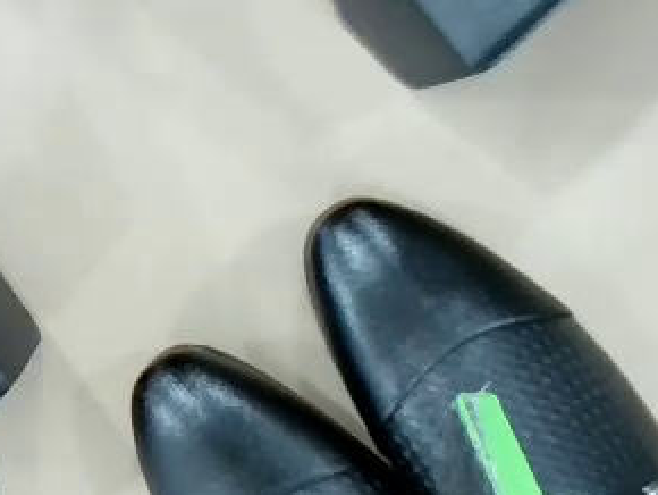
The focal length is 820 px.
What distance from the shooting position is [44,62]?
1.028 feet

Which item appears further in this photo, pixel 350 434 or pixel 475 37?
pixel 350 434

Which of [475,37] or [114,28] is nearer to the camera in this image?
[475,37]

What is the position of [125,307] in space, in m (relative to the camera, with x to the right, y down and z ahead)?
(-0.077, 0.024, 0.309)

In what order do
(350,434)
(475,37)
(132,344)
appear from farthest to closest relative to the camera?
(132,344)
(350,434)
(475,37)

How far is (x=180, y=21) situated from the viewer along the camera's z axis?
0.318 m

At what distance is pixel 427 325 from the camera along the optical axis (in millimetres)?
270

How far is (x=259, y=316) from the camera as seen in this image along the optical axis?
30.9 cm

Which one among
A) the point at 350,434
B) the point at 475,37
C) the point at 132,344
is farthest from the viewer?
the point at 132,344

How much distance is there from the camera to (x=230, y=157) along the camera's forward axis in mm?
314

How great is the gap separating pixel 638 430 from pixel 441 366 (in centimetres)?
7.3

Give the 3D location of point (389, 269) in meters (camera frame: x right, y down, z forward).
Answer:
(0.020, 0.007, 0.273)

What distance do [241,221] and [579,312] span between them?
13.6 centimetres

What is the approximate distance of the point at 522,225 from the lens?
1.030 ft

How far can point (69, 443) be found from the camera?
0.999 ft

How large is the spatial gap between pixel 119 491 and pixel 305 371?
87 mm

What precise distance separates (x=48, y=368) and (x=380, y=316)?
0.133 metres

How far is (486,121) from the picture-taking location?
31.6 centimetres

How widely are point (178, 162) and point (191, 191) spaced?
1.3cm

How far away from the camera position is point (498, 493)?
0.113 metres

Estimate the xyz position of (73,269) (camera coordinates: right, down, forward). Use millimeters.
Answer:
(-99, 9, 309)

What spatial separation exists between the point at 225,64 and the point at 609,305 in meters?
0.179

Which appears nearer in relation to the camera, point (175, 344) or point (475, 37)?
point (475, 37)
